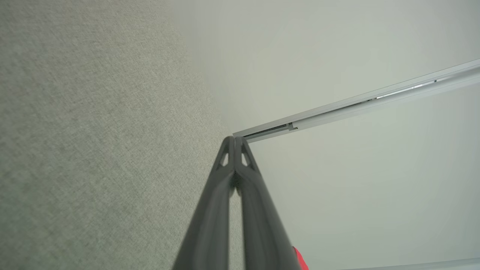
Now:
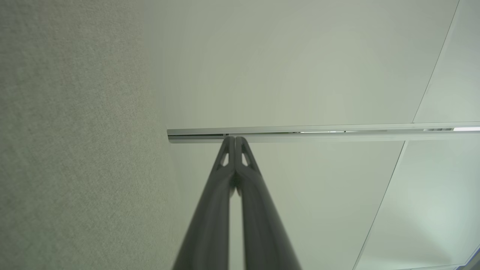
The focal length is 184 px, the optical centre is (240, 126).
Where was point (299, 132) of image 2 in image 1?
[376, 99]
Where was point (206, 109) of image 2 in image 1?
[262, 104]
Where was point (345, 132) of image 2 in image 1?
[436, 82]
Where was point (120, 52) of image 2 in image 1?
[175, 70]
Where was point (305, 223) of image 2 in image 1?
[411, 203]
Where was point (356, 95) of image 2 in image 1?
[440, 30]
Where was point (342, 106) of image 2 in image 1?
[424, 50]
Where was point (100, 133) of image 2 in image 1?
[178, 142]
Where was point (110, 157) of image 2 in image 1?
[191, 161]
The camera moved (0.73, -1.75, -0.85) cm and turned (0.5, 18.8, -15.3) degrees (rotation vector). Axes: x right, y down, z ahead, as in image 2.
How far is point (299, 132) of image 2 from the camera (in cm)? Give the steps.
In image 1: (376, 99)
Lens distortion: small
Without the rotation = (376, 99) rotated by (-0.5, -18.8, 15.3) degrees = (301, 129)
Disparity in y = 129 − 132 = -3 px, too small to triangulate
Depth ≈ 76.8 cm
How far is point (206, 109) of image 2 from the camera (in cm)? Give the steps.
In image 1: (262, 104)
Lens distortion: small
Without the rotation = (262, 104) rotated by (-0.5, -18.8, 15.3) degrees = (207, 104)
Disparity in y = 104 − 109 = -5 px, too small to triangulate
Depth ≈ 71.1 cm
